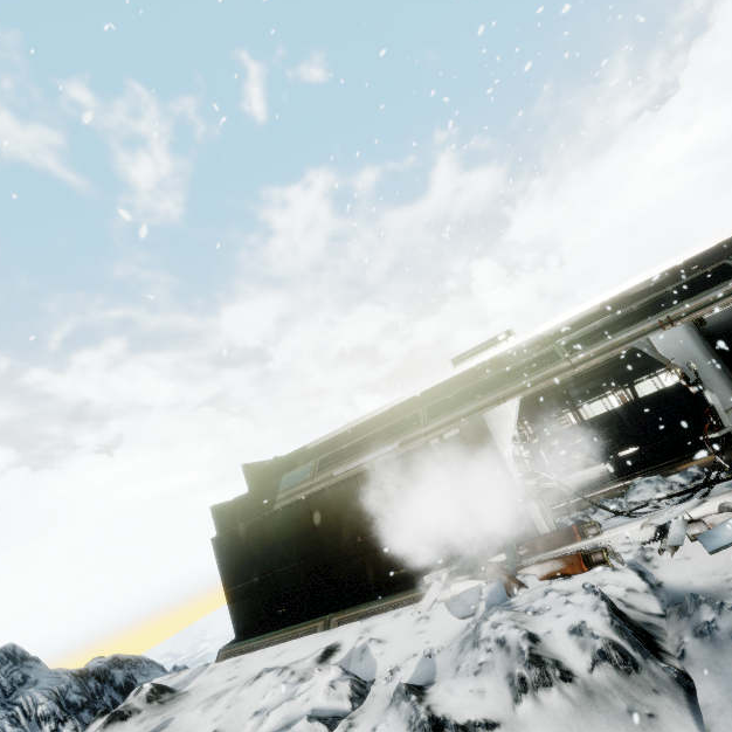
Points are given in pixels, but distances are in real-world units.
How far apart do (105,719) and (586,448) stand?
15956mm

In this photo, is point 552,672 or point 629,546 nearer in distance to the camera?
point 552,672

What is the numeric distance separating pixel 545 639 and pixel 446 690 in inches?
51.0

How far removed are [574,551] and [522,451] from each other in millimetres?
2087

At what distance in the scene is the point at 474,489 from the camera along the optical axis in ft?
27.3

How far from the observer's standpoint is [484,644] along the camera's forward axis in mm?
4438

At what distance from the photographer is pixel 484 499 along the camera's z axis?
8.20 metres

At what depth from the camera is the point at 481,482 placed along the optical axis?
326 inches

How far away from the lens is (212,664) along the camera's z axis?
31.0ft

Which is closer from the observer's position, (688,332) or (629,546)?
(629,546)

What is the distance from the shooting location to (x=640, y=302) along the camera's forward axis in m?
8.26

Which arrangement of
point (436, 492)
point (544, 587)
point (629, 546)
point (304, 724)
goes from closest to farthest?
point (304, 724)
point (544, 587)
point (629, 546)
point (436, 492)

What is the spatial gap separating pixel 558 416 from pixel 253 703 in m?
13.6

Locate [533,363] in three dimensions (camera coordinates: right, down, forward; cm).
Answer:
(574, -6, 1282)

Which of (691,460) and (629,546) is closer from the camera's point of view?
(629,546)

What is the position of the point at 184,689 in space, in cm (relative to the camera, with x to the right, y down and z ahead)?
(-409, 729, 834)

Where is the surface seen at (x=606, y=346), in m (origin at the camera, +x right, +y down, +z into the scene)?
(5.06, -0.38, 7.89)

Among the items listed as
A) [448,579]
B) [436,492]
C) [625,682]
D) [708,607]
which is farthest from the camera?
[436,492]

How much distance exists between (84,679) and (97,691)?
87 centimetres

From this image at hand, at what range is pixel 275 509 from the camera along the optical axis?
10.2m

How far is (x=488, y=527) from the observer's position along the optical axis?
26.6ft

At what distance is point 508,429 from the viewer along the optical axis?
7.56 metres

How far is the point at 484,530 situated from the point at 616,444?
8.50m
